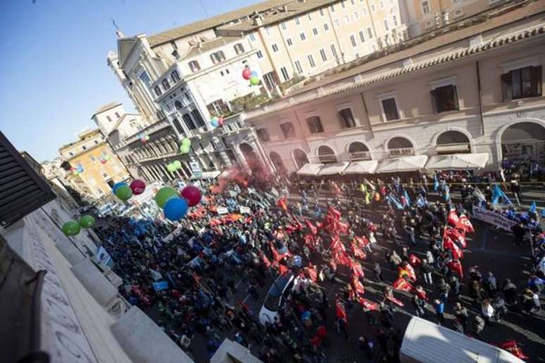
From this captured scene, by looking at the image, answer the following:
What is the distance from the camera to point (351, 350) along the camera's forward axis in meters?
11.0

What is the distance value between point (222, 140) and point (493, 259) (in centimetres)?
2841

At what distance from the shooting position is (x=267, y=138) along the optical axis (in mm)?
29219

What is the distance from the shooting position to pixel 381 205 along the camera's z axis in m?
19.3

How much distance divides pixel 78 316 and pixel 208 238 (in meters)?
19.1

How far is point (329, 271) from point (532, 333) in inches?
296

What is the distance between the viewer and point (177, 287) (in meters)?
17.6

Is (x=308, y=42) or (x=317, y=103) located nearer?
(x=317, y=103)

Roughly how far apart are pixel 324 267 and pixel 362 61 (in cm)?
2069

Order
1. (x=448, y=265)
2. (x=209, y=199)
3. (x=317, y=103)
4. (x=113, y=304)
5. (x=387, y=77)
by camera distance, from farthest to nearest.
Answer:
(x=209, y=199)
(x=317, y=103)
(x=387, y=77)
(x=448, y=265)
(x=113, y=304)

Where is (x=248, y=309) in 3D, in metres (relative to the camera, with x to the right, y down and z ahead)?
(-1.20, 6.31, 14.00)

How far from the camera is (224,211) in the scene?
77.7 ft

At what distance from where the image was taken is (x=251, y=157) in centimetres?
3228

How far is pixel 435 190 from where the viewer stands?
60.0ft

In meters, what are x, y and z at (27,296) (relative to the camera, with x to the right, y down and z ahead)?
(-1.51, 0.71, 1.75)

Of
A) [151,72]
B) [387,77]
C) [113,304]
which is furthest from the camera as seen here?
[151,72]

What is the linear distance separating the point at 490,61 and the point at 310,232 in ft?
44.9

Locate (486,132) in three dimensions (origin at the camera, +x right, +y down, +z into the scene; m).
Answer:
(12.28, -2.81, 16.30)

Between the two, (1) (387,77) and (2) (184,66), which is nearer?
(1) (387,77)

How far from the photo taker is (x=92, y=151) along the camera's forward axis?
198ft

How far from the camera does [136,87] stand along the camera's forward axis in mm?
51844

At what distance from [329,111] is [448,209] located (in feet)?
37.7
